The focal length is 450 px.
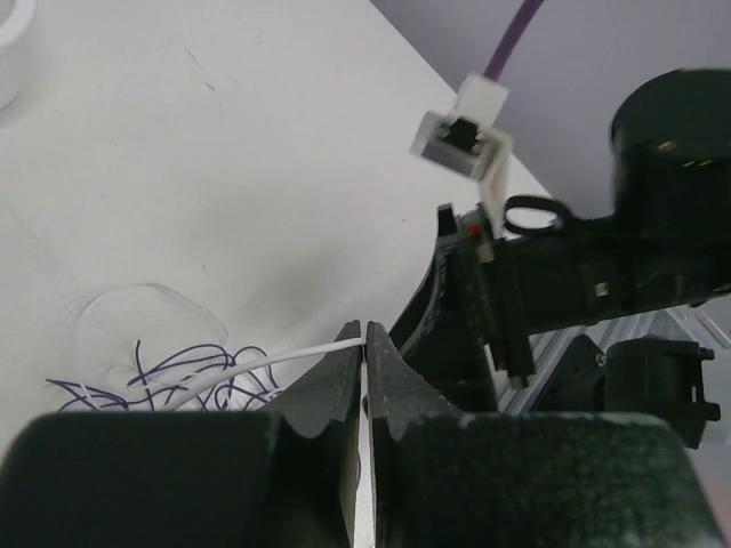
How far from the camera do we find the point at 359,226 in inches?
18.06

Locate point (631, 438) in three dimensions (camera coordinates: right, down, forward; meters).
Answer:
(0.019, 0.012, 0.033)

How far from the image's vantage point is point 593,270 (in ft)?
0.735

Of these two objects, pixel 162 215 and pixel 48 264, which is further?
pixel 162 215

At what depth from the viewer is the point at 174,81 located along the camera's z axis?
1.443 ft

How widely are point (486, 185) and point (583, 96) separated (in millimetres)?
447

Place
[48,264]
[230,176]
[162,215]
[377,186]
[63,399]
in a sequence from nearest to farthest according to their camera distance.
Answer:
[63,399], [48,264], [162,215], [230,176], [377,186]

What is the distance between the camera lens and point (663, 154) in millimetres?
172

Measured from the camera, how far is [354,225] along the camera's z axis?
0.457m

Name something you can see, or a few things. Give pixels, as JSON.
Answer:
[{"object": "cables", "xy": [229, 375]}]

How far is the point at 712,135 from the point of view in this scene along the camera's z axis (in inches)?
6.66

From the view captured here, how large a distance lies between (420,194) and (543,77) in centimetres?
25.6

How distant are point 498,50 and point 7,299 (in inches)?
24.41

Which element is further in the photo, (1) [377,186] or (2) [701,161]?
(1) [377,186]

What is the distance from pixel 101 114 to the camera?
15.59 inches

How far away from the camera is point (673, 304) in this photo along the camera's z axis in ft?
0.733

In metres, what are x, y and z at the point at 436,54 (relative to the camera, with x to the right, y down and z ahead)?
(0.102, -0.337, 0.662)

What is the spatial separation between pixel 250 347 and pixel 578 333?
375mm
